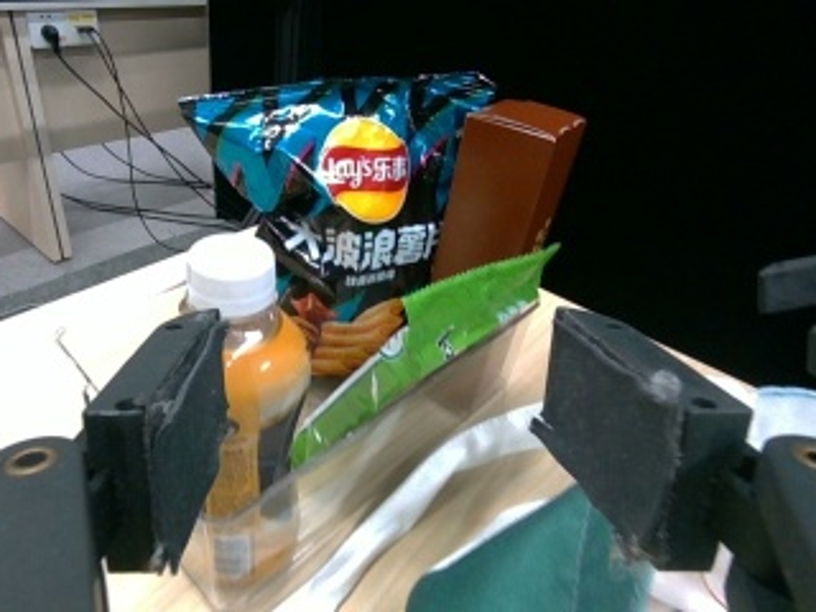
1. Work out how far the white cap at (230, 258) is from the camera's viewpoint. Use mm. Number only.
186
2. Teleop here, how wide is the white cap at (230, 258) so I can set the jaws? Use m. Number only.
0.029
